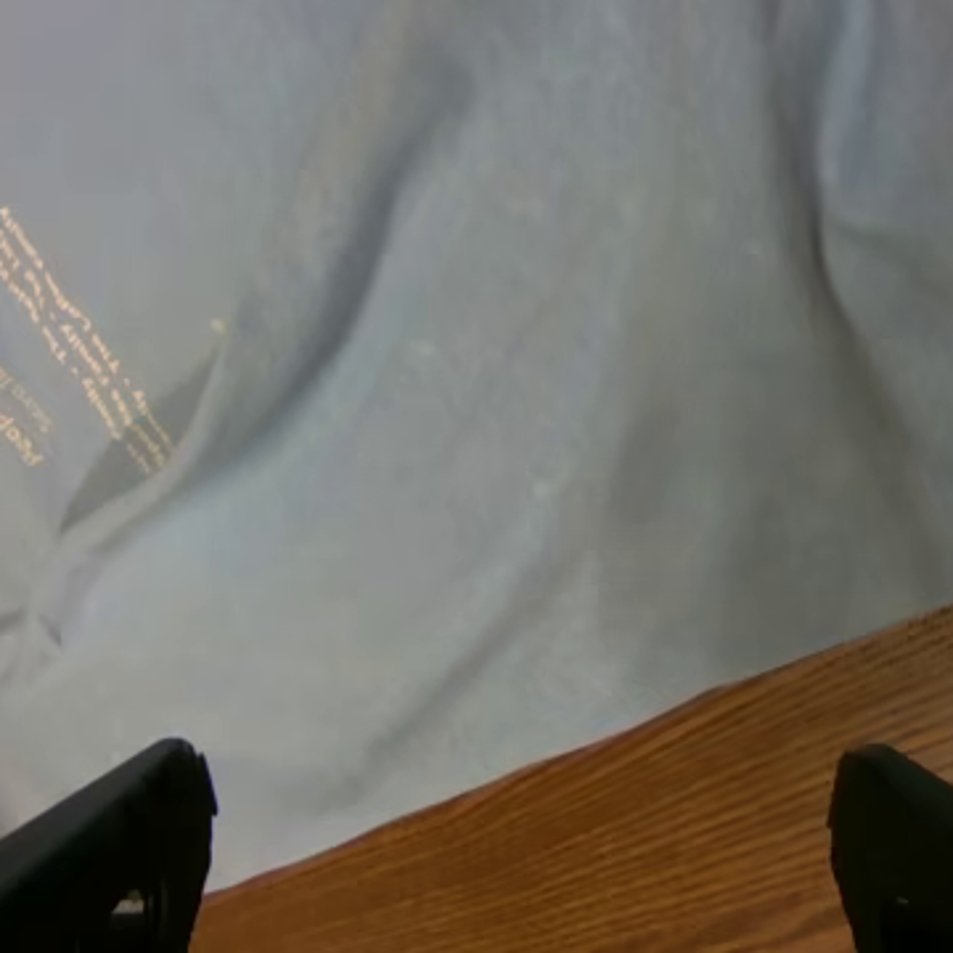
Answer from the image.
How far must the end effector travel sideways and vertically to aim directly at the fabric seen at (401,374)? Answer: 2.7 cm to the left, 1.1 cm up
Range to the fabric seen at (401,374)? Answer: 19.4 cm
